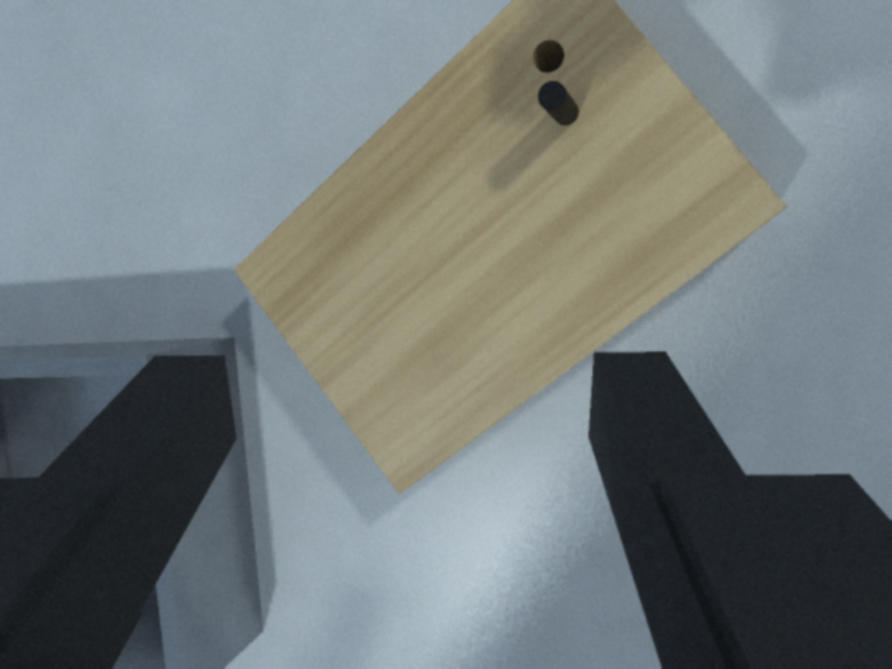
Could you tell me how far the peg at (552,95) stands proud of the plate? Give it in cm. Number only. 2.8
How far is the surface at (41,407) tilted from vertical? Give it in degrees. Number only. 90
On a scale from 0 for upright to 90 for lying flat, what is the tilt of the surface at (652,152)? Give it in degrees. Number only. 90
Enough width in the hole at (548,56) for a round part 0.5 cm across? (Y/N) Y
